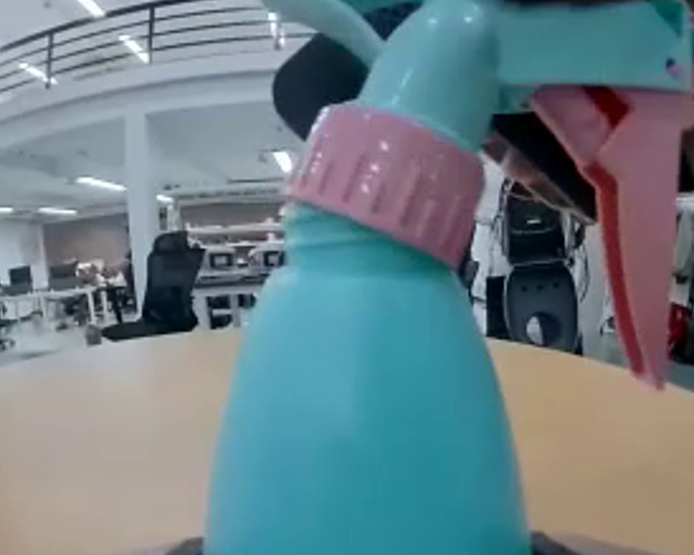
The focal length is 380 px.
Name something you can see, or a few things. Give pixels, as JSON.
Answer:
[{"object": "spray bottle", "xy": [365, 472]}, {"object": "stiff collar", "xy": [383, 188]}, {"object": "balcony rail", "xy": [51, 36]}]

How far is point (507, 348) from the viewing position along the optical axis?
0.55 m

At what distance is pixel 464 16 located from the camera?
0.07m

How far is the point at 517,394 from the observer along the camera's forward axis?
1.151 feet

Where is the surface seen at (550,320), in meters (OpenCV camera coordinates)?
(0.778, 0.144, 1.345)

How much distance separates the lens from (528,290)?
1363 mm

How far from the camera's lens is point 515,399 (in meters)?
0.34

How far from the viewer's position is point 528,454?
0.23 metres

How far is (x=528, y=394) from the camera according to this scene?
350 mm

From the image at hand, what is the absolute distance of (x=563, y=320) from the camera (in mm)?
1335

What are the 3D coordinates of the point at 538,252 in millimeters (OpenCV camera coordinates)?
(724, -115, 1377)
